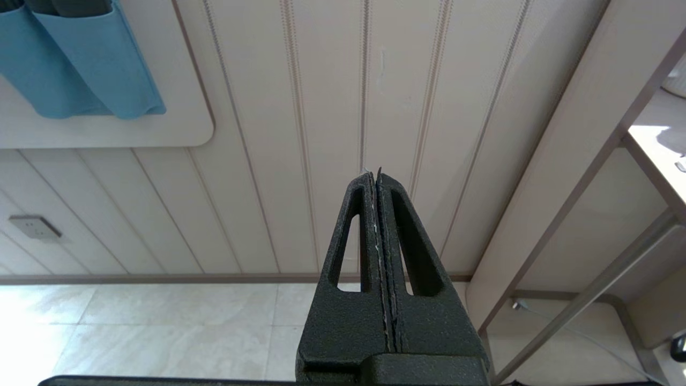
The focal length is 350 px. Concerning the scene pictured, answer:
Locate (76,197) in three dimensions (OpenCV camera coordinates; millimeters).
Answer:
(-663, 1, 861)

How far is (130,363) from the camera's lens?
3.284 feet

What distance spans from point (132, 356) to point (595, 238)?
1329 mm

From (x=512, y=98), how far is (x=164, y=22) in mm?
619

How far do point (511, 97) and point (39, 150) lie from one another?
98.6 cm

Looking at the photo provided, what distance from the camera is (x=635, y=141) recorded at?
462mm

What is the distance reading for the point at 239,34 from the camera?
572 millimetres

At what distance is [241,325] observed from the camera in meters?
1.057

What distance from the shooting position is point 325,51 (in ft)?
1.951

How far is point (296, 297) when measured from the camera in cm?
111.6

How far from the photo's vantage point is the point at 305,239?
998 millimetres

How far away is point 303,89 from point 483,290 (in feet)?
2.467

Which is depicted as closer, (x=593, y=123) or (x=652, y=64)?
(x=652, y=64)

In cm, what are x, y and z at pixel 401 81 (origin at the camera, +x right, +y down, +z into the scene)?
(10.6, -21.0, 63.6)

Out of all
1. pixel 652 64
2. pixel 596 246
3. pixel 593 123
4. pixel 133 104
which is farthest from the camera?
pixel 596 246

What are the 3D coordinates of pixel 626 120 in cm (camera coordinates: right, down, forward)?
(38.3, -10.3, 46.6)

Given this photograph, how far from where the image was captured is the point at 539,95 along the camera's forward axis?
65.4 centimetres

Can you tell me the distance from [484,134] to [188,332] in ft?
3.246

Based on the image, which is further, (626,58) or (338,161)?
(338,161)

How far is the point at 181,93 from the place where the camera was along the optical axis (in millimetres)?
632

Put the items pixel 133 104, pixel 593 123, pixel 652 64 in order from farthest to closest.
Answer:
pixel 133 104, pixel 593 123, pixel 652 64

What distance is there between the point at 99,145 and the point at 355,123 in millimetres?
533

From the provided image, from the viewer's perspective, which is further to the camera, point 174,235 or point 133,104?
point 174,235
